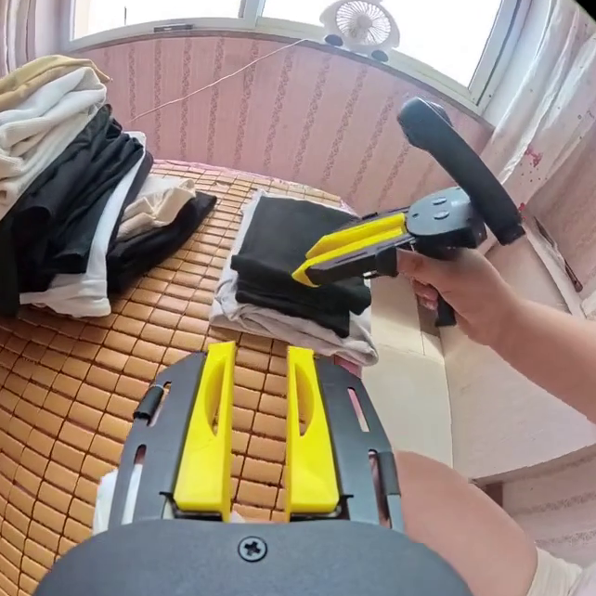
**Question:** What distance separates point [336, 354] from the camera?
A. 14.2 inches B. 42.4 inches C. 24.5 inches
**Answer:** A. 14.2 inches

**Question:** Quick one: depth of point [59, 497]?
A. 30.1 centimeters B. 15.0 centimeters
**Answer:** B. 15.0 centimeters

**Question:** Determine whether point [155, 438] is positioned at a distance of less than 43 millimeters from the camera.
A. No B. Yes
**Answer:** A. No

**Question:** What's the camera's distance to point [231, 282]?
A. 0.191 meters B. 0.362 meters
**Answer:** B. 0.362 meters

